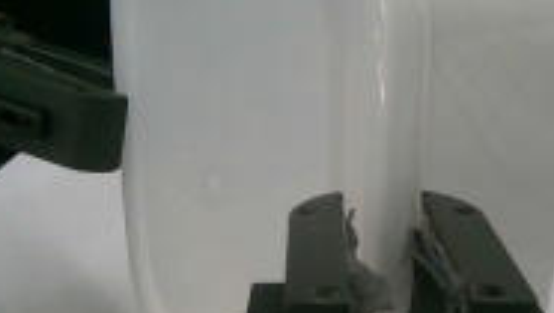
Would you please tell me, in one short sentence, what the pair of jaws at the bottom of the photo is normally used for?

They are normally used for gripping and holding objects.

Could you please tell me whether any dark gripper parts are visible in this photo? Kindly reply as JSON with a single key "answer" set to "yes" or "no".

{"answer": "yes"}

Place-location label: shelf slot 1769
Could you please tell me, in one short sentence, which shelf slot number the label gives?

The label gives shelf slot number 1769.

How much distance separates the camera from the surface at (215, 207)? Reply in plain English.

Seen from the camera, the surface at (215, 207) lies at a depth of 7.1 inches.

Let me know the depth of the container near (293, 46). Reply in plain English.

The container near (293, 46) has a depth from the camera of 5.4 inches.

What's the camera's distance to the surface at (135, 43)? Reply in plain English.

The distance from the camera to the surface at (135, 43) is 7.7 inches.

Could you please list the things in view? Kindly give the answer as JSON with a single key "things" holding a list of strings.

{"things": ["dark gripper jaws at the bottom", "dark mechanical part at the left", "smooth white object with rounded edges", "pale surface"]}

